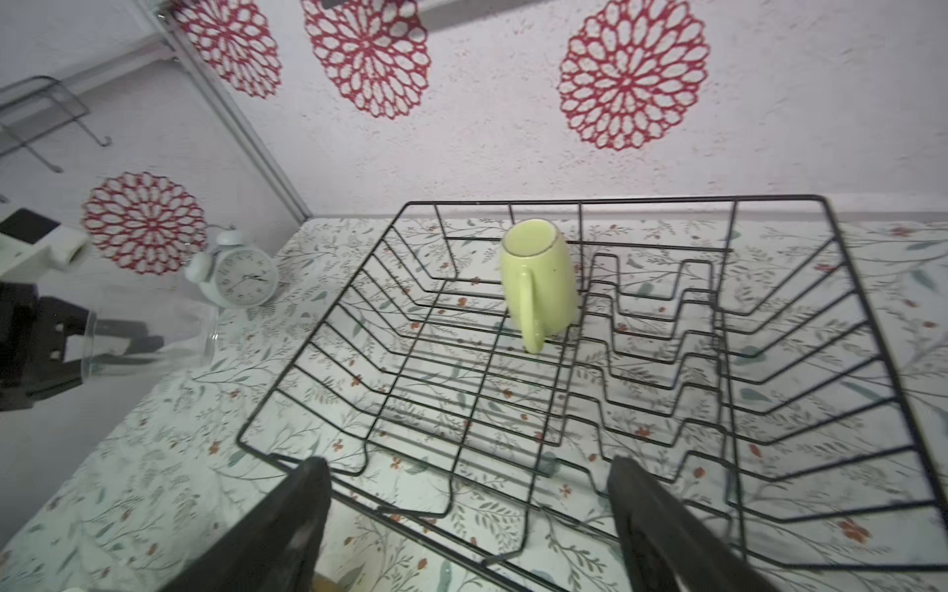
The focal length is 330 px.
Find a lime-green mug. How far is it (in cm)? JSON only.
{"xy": [538, 278], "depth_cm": 33.5}
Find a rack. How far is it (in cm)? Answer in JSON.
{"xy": [719, 371], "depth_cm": 32.8}
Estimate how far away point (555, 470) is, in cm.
31.5
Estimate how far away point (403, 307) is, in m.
0.52
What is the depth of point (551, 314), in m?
0.35
